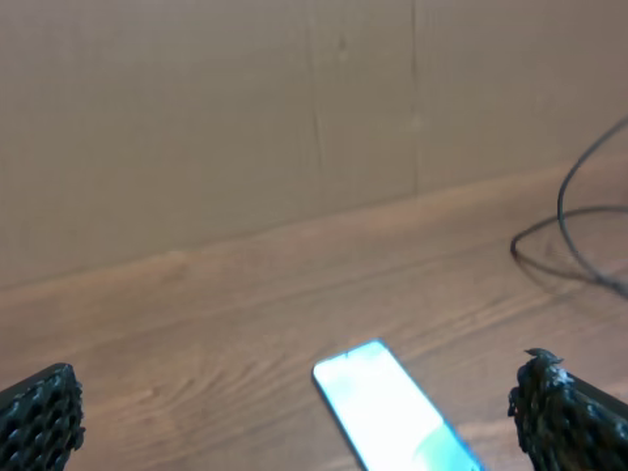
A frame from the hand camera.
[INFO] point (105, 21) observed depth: 477 mm.
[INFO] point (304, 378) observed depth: 401 mm.
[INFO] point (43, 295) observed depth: 565 mm.
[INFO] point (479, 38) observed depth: 598 mm.
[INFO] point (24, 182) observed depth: 532 mm.
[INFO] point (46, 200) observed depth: 549 mm.
